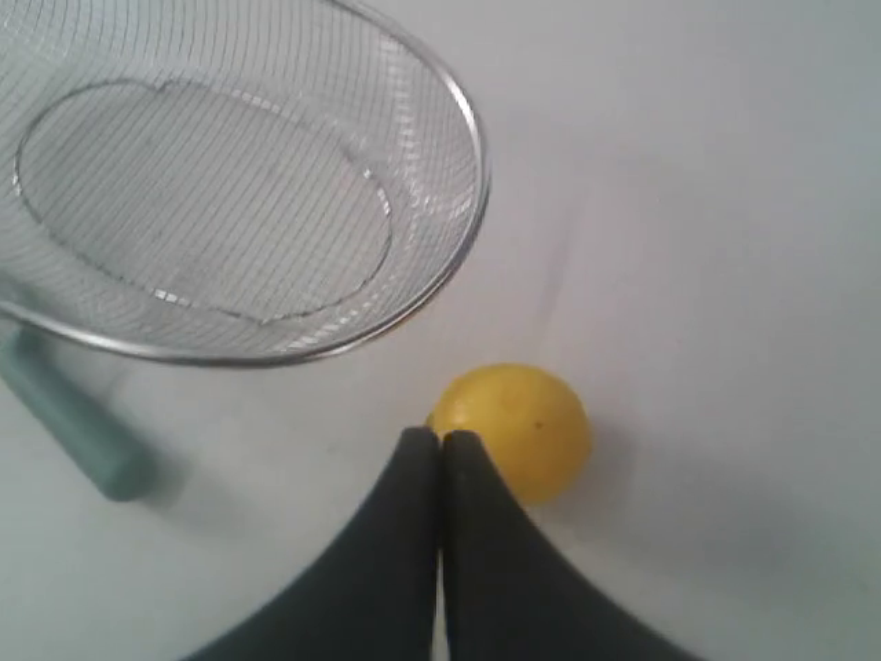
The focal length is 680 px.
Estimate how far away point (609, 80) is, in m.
0.407
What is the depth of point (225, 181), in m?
0.374
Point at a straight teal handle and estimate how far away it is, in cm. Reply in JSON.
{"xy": [108, 453], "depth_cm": 28.9}
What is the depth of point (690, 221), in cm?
36.4
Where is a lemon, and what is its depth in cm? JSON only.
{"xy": [527, 416], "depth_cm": 26.0}
